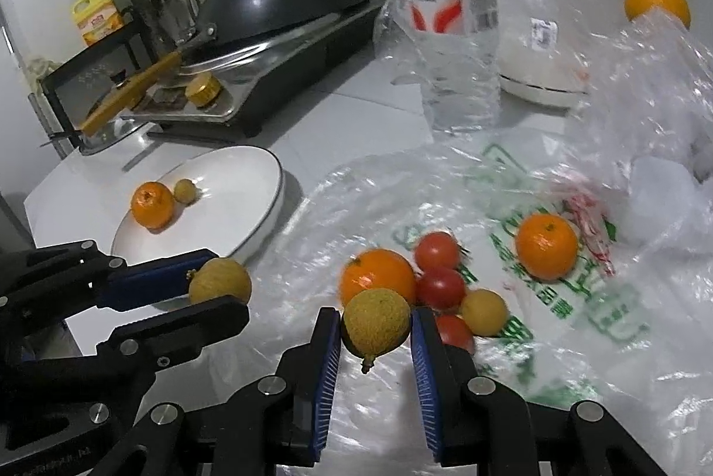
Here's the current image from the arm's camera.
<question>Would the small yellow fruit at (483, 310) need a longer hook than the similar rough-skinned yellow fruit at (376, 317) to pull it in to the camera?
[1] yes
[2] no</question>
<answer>1</answer>
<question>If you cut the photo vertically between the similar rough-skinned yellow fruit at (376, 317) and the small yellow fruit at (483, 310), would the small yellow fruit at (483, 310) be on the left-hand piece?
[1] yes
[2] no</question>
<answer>2</answer>
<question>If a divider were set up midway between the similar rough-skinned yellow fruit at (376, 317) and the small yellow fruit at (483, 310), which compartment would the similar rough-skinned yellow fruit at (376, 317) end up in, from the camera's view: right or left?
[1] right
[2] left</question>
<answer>2</answer>
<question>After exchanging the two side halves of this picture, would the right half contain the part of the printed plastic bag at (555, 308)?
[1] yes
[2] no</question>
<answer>2</answer>
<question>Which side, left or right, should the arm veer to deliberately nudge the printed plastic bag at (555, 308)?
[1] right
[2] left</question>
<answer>1</answer>
